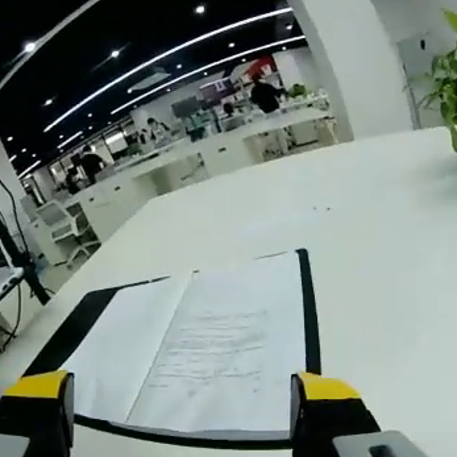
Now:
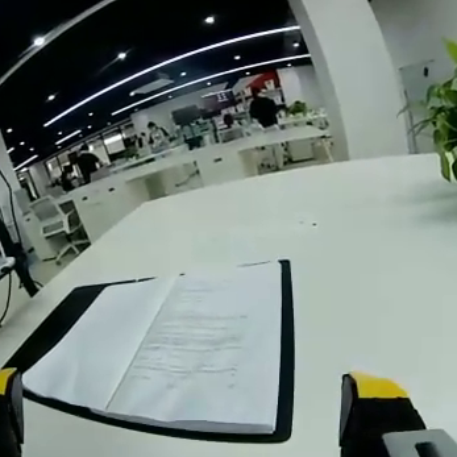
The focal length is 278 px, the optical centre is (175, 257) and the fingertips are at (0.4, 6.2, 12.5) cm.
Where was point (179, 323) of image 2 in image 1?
[197, 325]
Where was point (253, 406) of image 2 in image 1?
[280, 411]
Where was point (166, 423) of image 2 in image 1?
[190, 433]
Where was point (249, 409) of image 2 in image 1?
[276, 415]
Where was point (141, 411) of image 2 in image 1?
[163, 422]
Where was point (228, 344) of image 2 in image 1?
[250, 344]
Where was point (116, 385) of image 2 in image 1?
[135, 395]
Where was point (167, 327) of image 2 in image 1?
[185, 330]
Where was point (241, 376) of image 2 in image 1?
[266, 378]
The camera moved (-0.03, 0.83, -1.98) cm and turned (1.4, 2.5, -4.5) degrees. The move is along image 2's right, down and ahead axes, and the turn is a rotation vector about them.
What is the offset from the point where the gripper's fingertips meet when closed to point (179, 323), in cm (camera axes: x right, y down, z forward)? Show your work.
In image 1: (197, 325)
Lens distortion: small
Without the rotation = (197, 325) rotated by (-1.4, -2.5, 4.5) degrees = (179, 333)
Shift in y = 333 - 323 = 10 px
Pixels from centre = 333 - 257 = 76 px
Depth = (focal length * move down - pixels from centre * move ahead) / shift = (278 * 0.83 - 76 * (-1.98)) / 10 = (230.74 - (-150.48)) / 10 = 381.22 / 10 = 38.1 cm
Right of the camera ~ 0.5 cm
Down from the camera ~ 9.2 cm
Offset = (right, down, depth) - fingertips = (0.5, 9.2, 38.1) - (0.4, 6.2, 12.5) = (0.1, 3.0, 25.6) cm
Would the fingertips close on that exact spot? no
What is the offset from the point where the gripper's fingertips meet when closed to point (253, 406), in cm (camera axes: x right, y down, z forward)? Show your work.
In image 1: (280, 411)
Lens distortion: too large to triangulate
Depth by eye ~ 22.7 cm
Right of the camera ~ 7.3 cm
Down from the camera ~ 14.0 cm
Offset = (right, down, depth) - fingertips = (7.3, 14.0, 22.7) - (0.4, 6.2, 12.5) = (6.9, 7.8, 10.2) cm
Would the fingertips close on that exact spot? no
